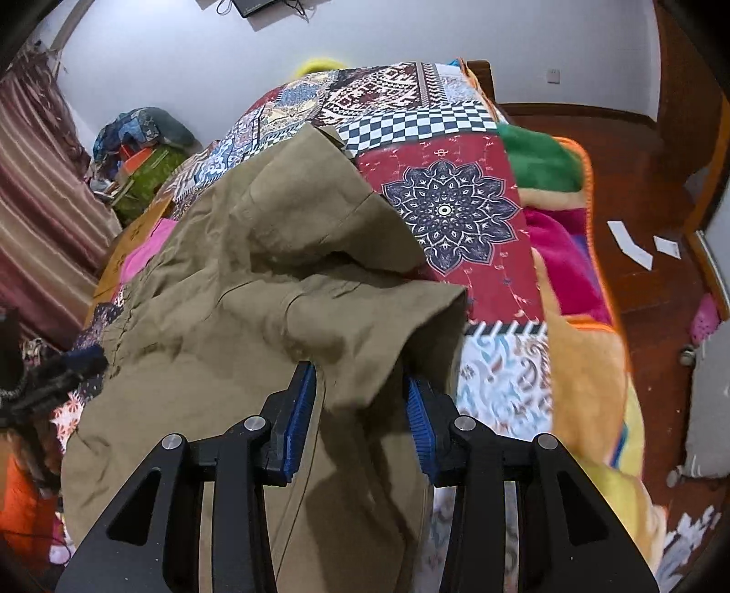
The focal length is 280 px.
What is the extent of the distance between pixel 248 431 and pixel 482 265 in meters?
0.173

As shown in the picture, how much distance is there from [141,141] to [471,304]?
1.866m

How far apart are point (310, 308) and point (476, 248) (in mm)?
127

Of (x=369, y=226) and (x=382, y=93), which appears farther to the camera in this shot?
(x=382, y=93)

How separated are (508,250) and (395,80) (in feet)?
1.325

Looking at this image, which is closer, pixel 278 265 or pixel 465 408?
pixel 465 408

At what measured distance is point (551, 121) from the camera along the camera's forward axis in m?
1.015

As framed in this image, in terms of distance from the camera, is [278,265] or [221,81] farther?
[221,81]

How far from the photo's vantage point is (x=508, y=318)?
0.154 metres

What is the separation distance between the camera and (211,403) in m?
0.158

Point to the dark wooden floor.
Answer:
[638, 192]

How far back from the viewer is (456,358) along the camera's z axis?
5.76 inches

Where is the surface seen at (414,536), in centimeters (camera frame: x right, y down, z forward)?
(2.7, 11.0, 9.7)

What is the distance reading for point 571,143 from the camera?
0.652 feet

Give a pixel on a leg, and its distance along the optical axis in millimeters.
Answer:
(320, 219), 141 millimeters

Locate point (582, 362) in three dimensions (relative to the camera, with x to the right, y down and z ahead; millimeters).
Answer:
(150, 40, 140)

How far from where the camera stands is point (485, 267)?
180 mm

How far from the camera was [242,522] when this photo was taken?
0.041 metres

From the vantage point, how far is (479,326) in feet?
0.523
